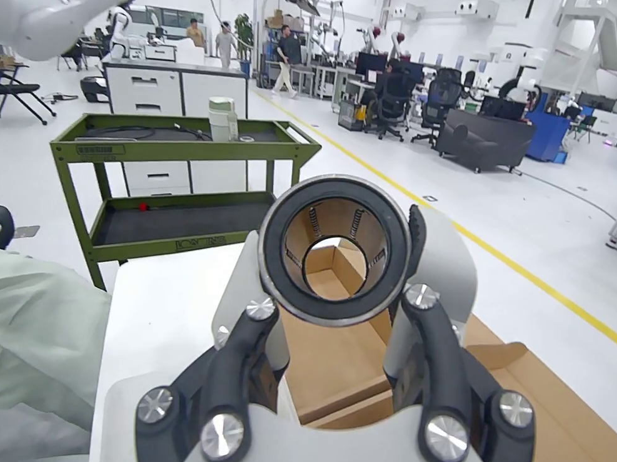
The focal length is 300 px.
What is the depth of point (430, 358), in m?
0.074
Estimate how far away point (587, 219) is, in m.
3.087
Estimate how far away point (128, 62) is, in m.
1.531
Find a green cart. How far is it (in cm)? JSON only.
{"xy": [131, 227], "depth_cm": 105.4}
